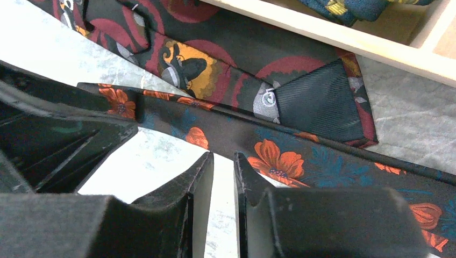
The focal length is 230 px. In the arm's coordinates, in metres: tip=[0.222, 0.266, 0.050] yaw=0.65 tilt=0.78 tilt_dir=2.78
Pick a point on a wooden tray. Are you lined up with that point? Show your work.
Wooden tray: at (418, 40)
Spot straight below the gripper: (239, 147)
Error right in the picture ≈ 0.091 m
Error up in the picture ≈ 0.065 m
Picture right, in the arm's axes = (cos(yaw), sin(yaw)) = (cos(0.65), sin(0.65)) = (0.796, 0.605)
Picture up, in the arm's axes = (-sin(yaw), cos(yaw)) = (-0.605, 0.796)
Move = error right · picture right + error up · picture up = 0.091 · (0.796, 0.605) + 0.065 · (-0.605, 0.796) = (0.033, 0.107) m
Target = tip + move = (0.222, 0.266) + (0.033, 0.107) = (0.255, 0.373) m
Distance to move = √(0.033² + 0.107²) = 0.112 m
Lined up (within 0.02 m)? 0.112 ≥ 0.02, so no
